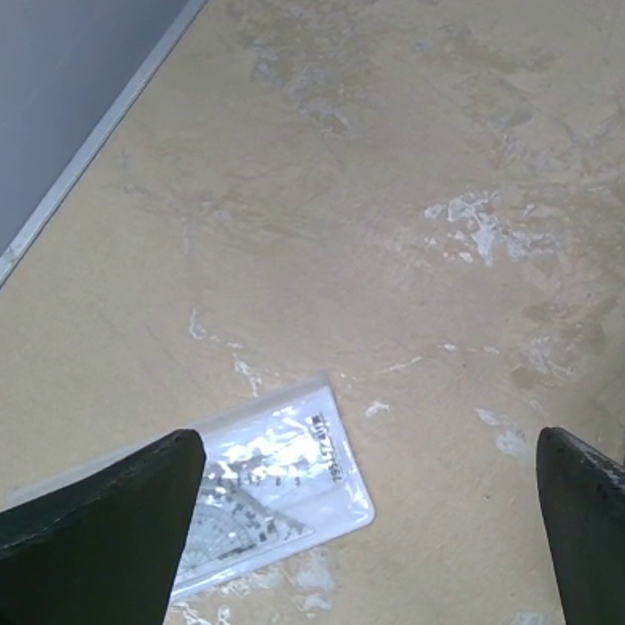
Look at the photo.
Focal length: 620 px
What is the distance that the fingertips are from the protractor? Give it in mm. Roughly is fine. Number only. 191
